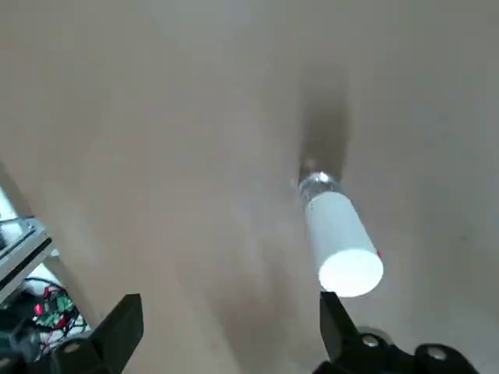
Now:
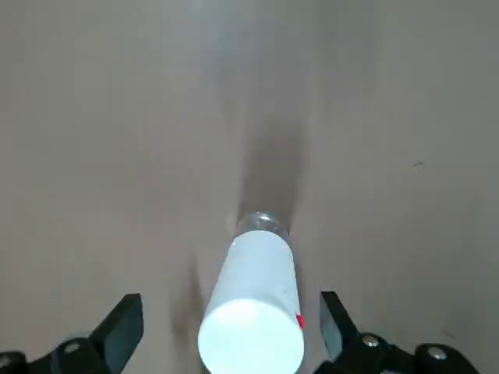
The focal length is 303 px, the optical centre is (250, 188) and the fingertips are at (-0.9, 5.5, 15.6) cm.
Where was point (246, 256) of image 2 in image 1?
[326, 216]
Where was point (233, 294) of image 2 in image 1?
[333, 249]
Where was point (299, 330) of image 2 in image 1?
[379, 259]
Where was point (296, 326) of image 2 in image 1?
[377, 257]
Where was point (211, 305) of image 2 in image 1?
[319, 259]
